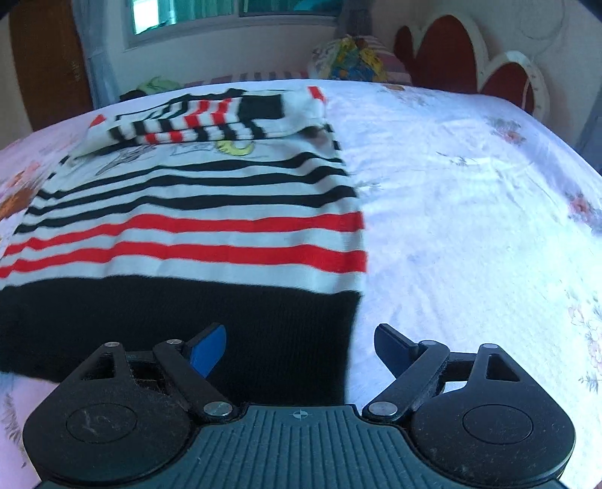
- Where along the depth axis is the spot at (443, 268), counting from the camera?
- Approx. 20.3 centimeters.
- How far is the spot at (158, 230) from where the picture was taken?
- Approx. 22.3 centimeters.
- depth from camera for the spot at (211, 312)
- Approx. 17.6 centimeters.
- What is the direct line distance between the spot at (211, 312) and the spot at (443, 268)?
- Approx. 17.9 centimeters.
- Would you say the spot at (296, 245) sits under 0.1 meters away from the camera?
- No.
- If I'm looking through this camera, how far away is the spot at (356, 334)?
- Approx. 17.0 centimeters.
